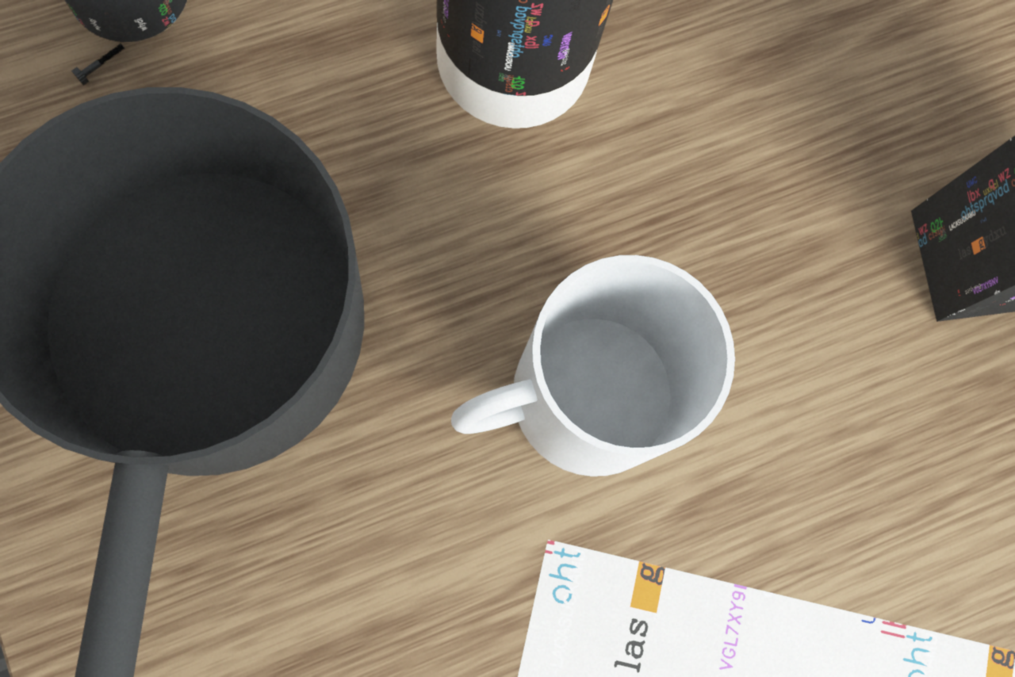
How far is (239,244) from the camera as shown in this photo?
0.534m

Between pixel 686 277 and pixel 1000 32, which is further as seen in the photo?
pixel 1000 32

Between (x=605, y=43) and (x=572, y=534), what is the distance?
278mm

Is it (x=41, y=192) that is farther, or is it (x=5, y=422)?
(x=5, y=422)

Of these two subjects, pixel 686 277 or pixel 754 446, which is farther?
pixel 754 446

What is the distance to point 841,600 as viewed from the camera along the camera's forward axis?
521 millimetres

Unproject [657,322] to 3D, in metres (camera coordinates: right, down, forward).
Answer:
(0.075, -0.008, 0.503)

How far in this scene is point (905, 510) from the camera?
1.748ft

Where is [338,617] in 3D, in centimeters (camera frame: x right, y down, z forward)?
(-8.4, 13.9, 50.1)

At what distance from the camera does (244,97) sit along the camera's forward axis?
556 mm

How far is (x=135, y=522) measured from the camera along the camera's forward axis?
0.409 meters

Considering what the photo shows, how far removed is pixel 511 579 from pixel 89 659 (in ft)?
0.672

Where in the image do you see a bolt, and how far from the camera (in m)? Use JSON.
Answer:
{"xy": [96, 65], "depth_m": 0.547}

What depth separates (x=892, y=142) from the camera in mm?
578

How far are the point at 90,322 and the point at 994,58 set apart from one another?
53.3cm

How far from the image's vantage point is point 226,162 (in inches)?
20.66

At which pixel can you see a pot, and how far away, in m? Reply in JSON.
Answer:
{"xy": [169, 310], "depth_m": 0.524}

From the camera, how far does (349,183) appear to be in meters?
0.549

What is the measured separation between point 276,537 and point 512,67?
0.861ft
